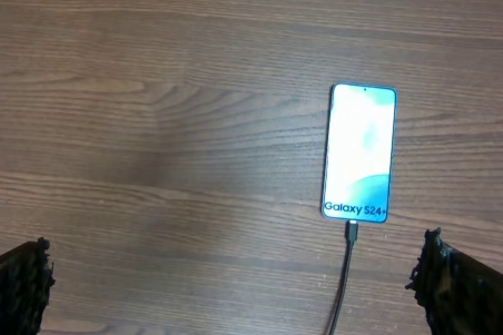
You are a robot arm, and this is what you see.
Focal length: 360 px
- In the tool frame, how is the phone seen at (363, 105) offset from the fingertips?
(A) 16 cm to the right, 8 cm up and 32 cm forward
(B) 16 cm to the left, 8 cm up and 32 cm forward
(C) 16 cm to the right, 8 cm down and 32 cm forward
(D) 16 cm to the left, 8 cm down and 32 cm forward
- C
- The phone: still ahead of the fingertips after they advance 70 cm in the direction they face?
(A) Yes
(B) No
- B
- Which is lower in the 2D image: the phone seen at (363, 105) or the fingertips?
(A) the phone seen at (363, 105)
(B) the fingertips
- B
